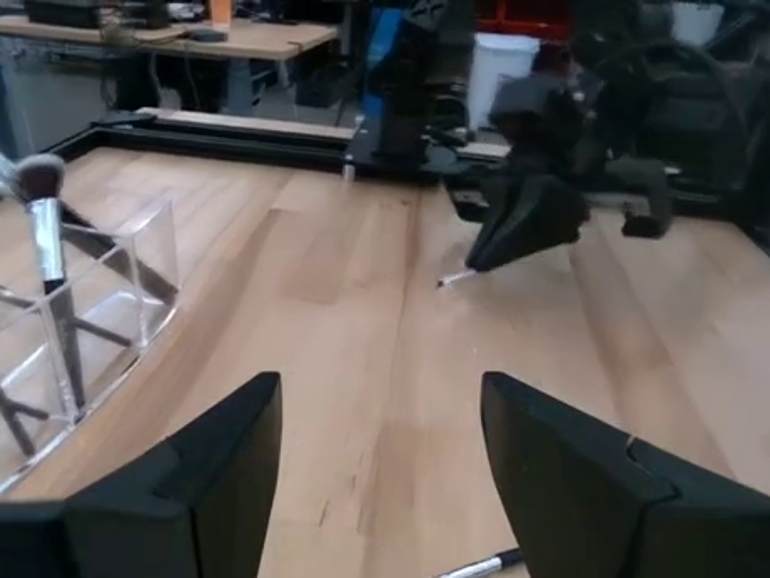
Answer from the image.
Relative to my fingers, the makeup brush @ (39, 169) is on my left.
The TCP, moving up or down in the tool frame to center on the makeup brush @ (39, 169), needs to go 2.5 centimetres up.
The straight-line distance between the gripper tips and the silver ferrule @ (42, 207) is 25.7 centimetres.
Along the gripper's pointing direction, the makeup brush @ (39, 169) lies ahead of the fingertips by 20.2 centimetres.
